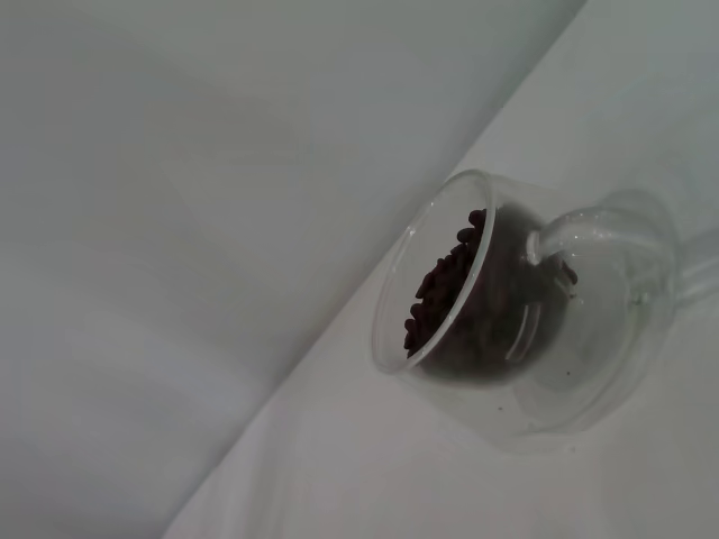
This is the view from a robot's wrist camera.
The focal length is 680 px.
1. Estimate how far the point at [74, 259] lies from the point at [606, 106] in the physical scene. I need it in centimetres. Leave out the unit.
45.5
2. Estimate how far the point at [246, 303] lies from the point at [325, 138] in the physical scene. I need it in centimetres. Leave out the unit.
18.8
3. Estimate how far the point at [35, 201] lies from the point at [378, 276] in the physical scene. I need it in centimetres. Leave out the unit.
28.4
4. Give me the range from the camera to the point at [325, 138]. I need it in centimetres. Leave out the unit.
51.6
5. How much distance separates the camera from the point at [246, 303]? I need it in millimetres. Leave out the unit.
626
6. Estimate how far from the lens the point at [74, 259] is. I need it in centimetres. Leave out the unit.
59.4
